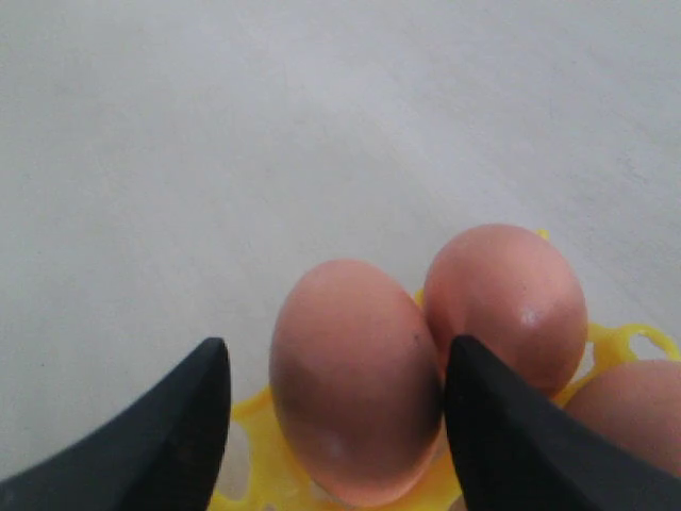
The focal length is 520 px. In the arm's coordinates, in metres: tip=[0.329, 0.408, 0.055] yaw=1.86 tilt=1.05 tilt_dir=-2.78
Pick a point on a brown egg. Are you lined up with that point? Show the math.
Brown egg: pixel (356, 384)
Where the gripper would land if it went straight down: (336, 373)
Error right in the picture: about 0.005 m
Error up in the picture: about -0.010 m
Picture right, in the arm's axes = (cos(yaw), sin(yaw)) = (cos(1.86), sin(1.86)) = (-0.285, 0.958)
Picture up, in the arm's axes = (-sin(yaw), cos(yaw)) = (-0.958, -0.285)
Move = error right * picture right + error up * picture up = 0.005 * (-0.285, 0.958) + (-0.010) * (-0.958, -0.285) = (0.008, 0.008) m
New position = tip + move = (0.329, 0.408) + (0.008, 0.008) = (0.337, 0.416) m
Distance to move = sqrt(0.008^2 + 0.008^2) = 0.011 m
Lined up (within 0.02 m)? 0.011 < 0.02, so yes
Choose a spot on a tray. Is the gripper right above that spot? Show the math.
Tray: pixel (623, 341)
Where the gripper would land if it went straight down: (336, 373)
Error right in the picture: about 0.094 m
Error up in the picture: about 0.039 m
Picture right, in the arm's axes = (cos(yaw), sin(yaw)) = (cos(1.86), sin(1.86)) = (-0.285, 0.958)
Picture up, in the arm's axes = (-sin(yaw), cos(yaw)) = (-0.958, -0.285)
Move = error right * picture right + error up * picture up = 0.094 * (-0.285, 0.958) + 0.039 * (-0.958, -0.285) = (-0.064, 0.079) m
New position = tip + move = (0.329, 0.408) + (-0.064, 0.079) = (0.265, 0.487) m
Distance to move = sqrt((-0.064)^2 + 0.079^2) = 0.102 m
Lined up (within 0.02 m)? 0.102 >= 0.02, so no
